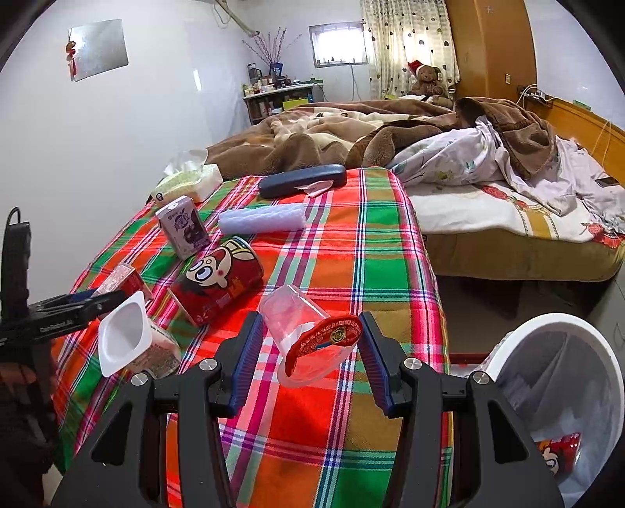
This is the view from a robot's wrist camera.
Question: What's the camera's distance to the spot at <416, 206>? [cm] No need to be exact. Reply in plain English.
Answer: The estimated depth of the spot at <416, 206> from the camera is 51 cm.

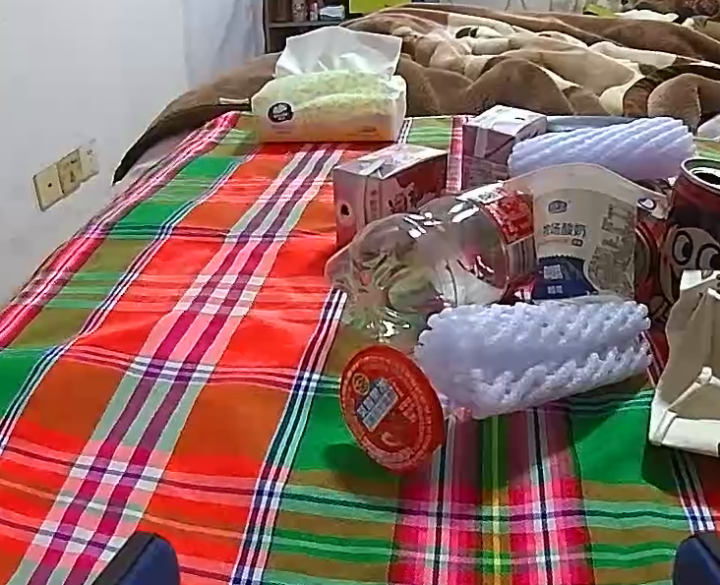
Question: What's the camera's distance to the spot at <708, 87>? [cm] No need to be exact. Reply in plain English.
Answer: The estimated depth of the spot at <708, 87> from the camera is 72 cm.

